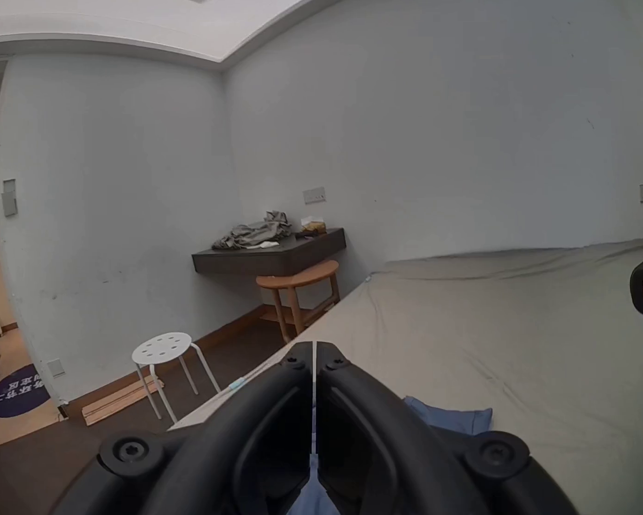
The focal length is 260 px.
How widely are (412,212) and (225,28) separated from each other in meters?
2.189

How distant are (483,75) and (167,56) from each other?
2.272 m

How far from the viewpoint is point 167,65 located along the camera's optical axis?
4.986ft

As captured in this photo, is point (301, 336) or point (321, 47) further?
point (321, 47)

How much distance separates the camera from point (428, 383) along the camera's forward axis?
0.557m

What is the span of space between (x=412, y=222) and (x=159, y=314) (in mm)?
1788

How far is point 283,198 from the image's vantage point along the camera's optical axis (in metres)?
1.972

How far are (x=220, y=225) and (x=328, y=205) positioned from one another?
0.928 m

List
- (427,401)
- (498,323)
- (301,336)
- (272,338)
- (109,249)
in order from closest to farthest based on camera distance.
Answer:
(427,401)
(498,323)
(301,336)
(109,249)
(272,338)

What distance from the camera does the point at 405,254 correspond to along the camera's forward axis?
1.579 metres

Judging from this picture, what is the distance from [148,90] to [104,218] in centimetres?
103.6

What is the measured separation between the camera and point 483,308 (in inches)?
31.83

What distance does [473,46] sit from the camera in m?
0.972

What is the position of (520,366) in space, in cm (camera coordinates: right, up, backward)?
(48.0, -27.6, -48.9)

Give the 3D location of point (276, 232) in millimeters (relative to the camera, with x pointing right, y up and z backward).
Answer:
(-291, 163, -1694)

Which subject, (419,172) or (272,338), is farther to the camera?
(272,338)

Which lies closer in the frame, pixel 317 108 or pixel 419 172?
pixel 419 172

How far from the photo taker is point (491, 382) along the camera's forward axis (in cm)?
48.5

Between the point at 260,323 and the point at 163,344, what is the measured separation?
1.209m

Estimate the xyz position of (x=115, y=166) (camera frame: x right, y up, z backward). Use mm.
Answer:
(-1367, 567, -1314)

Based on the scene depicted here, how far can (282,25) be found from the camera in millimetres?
1441

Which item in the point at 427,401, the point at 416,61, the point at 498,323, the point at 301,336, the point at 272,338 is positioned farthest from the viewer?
the point at 272,338

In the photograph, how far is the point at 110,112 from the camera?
1.221 metres
